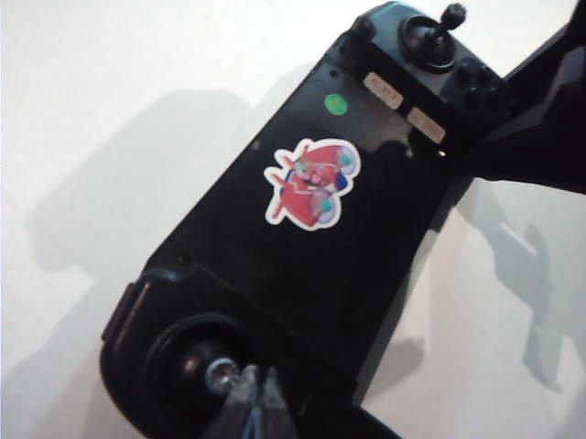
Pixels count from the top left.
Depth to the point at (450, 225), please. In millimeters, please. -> Its depth is about 219 millimeters.
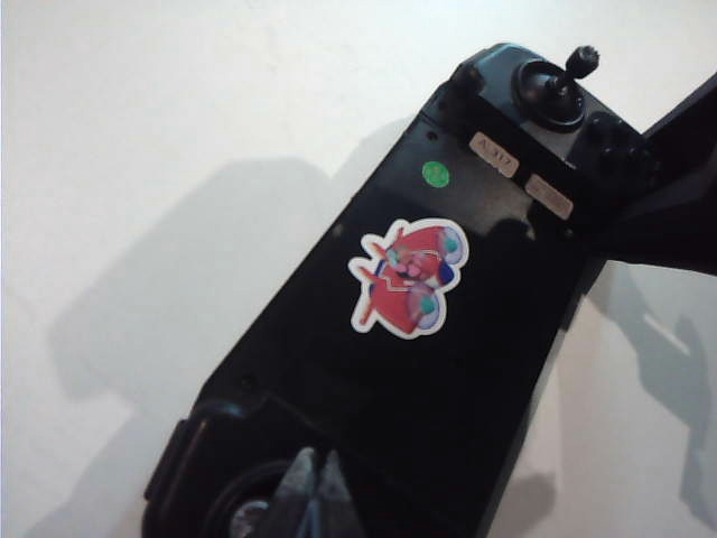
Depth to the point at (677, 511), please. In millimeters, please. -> Its depth is about 197 millimeters.
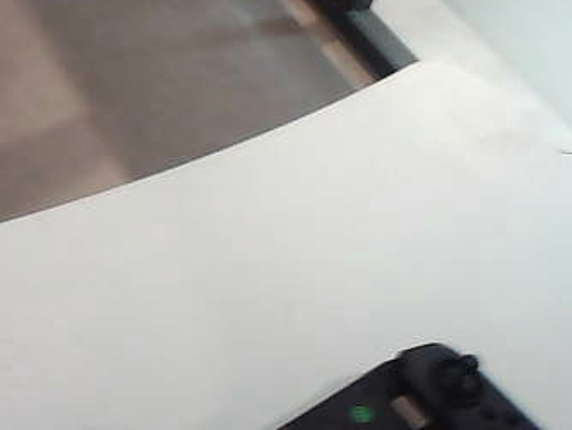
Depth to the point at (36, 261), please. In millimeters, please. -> Its depth is about 446 millimeters.
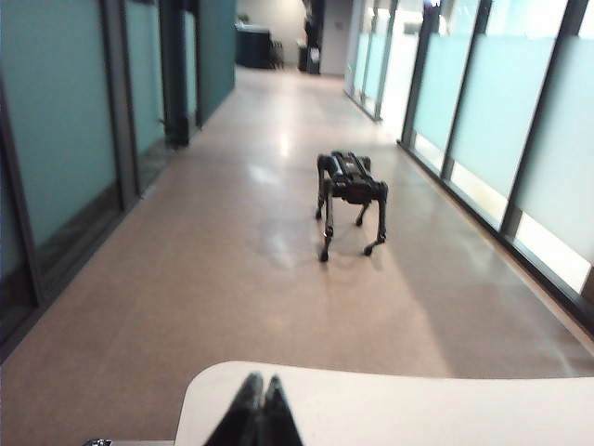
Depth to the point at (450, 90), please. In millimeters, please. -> Its depth is about 3526 millimeters.
